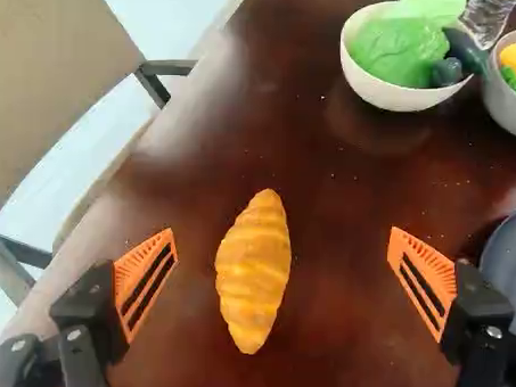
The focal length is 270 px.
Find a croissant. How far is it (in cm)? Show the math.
Pixel: (254, 249)
Edge pixels: (252, 198), (252, 353)
Size in the image = 353 - 198 = 155 px
True size ~ 13.5 cm
Depth = focal length * true size / size in the image = 270 * 13.5 / 155 = 23.5 cm
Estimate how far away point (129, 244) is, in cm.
28.1
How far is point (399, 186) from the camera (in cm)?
30.9
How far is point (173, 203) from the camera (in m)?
0.303
